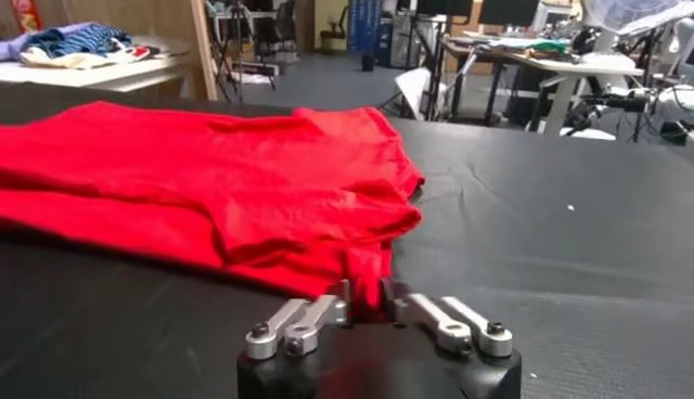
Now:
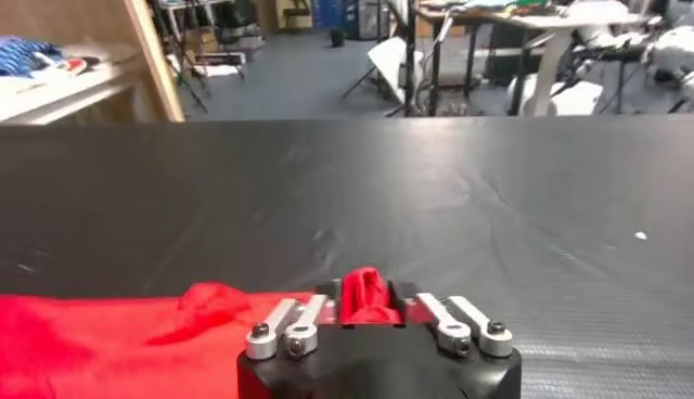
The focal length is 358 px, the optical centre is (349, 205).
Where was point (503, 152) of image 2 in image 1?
[486, 150]
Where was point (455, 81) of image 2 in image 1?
[476, 115]
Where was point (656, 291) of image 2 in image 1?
[568, 237]
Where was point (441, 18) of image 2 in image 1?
[466, 54]
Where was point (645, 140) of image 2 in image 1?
[603, 155]
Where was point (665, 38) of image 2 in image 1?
[667, 92]
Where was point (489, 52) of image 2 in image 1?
[511, 93]
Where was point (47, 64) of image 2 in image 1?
[119, 48]
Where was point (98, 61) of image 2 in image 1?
[159, 51]
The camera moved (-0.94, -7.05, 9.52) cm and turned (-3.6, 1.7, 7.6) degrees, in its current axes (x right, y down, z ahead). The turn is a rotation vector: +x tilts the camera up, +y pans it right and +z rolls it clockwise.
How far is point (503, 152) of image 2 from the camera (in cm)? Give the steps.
Same point in image 1: (486, 150)
Lens distortion: small
Corrected for the turn = (486, 150) rotated by (3.6, -1.7, -7.6) degrees = (466, 110)
Shift in y = 110 - 152 = -42 px
Pixels from centre = 110 - 205 = -95 px
Depth = (focal length * move down - pixels from centre * move ahead) / shift = (358 * (-7.05) - (-95) * 9.52) / (-42) = (-2523.9 - (-904.4)) / (-42) = -1619.5 / (-42) = 38.6 cm
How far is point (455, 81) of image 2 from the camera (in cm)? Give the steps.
Same point in image 1: (476, 115)
Lens distortion: small
Corrected for the turn = (476, 115) rotated by (3.6, -1.7, -7.6) degrees = (452, 76)
Shift in y = 76 - 81 = -5 px, too small to triangulate
Depth ≈ 330.7 cm
